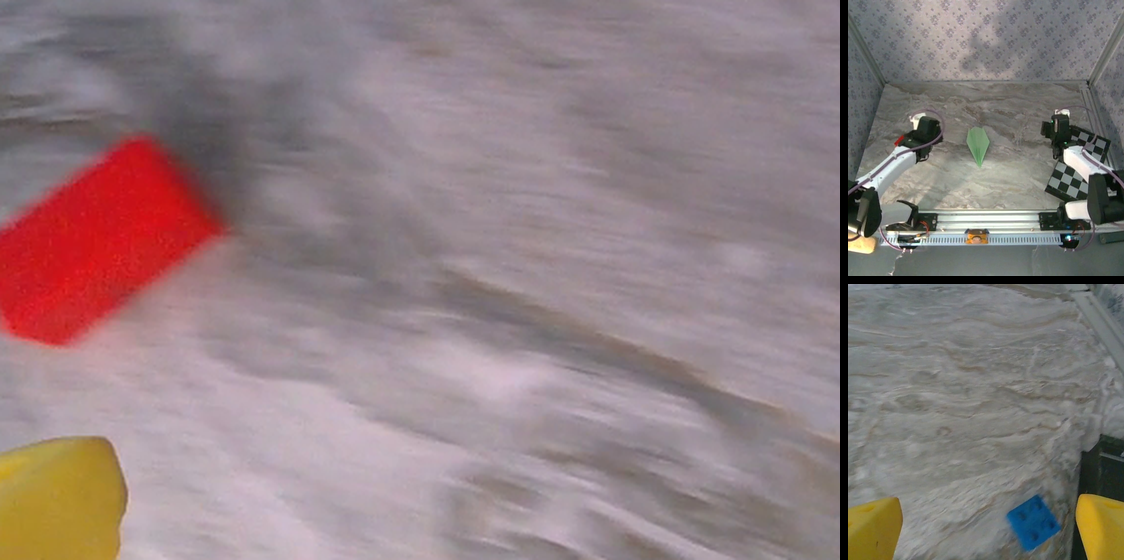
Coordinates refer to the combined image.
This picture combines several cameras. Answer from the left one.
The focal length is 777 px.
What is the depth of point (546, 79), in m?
0.255
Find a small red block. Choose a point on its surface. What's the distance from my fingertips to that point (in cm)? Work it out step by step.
Where the fingertips would meet: pixel (504, 475), depth ≈ 9.3 cm
Small red block: pixel (95, 239), depth ≈ 21.6 cm
Ahead = object depth - fingertip depth = 21.6 - 9.3 = 12.3 cm
Right of the fingertips ≈ -11.3 cm
Down from the fingertips ≈ -2.0 cm
Total distance = √(ahead² + right² + down²) = √(12.3² + (-11.3)² + (-2.0)²) = 16.8 cm
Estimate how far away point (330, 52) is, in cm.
26.5
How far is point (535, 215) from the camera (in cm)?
23.8
